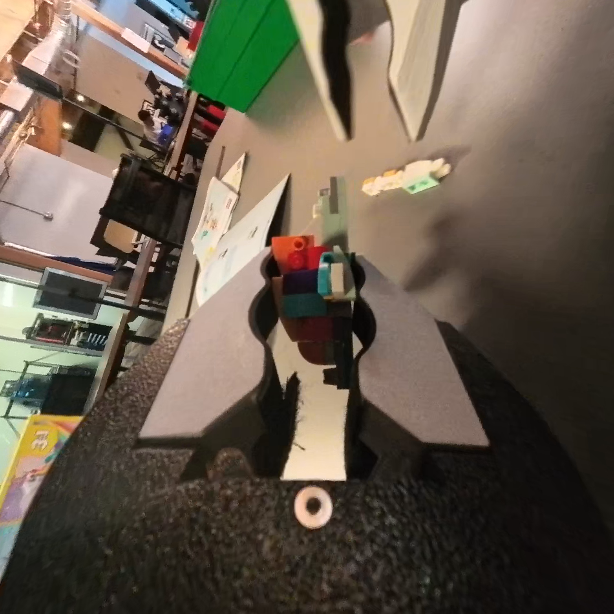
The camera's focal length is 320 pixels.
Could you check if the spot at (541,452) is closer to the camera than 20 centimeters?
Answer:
yep
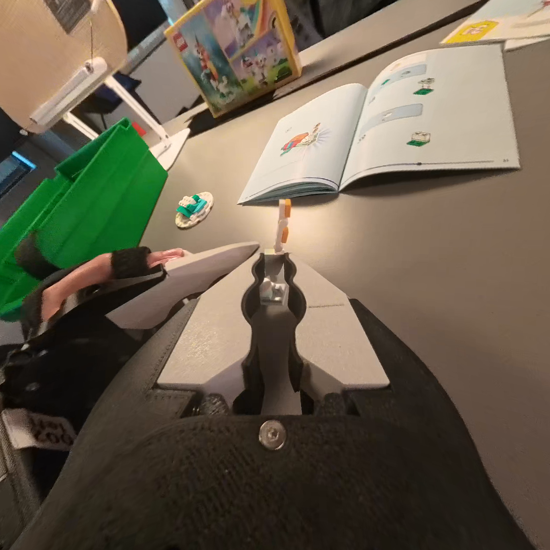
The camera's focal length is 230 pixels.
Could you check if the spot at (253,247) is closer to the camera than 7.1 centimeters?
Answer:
nope
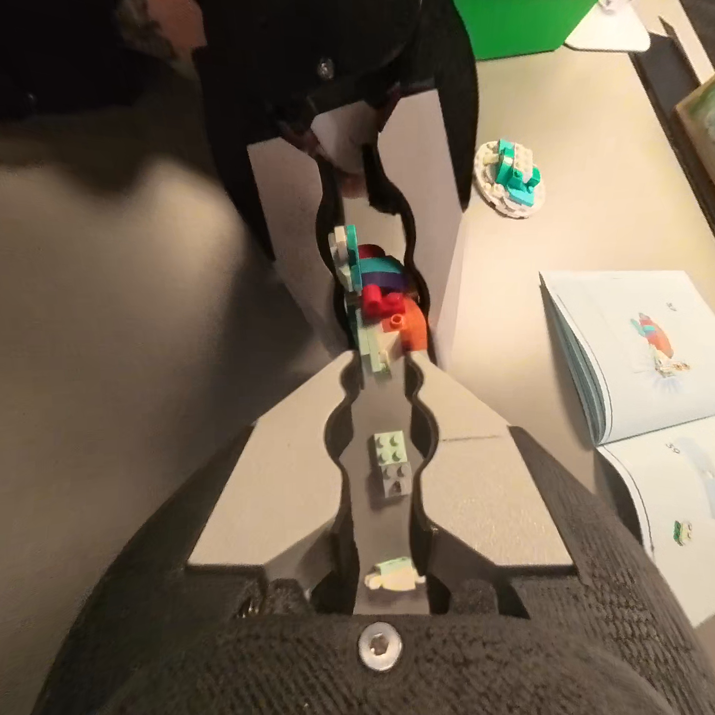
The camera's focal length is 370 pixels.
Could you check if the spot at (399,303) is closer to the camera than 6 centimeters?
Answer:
nope
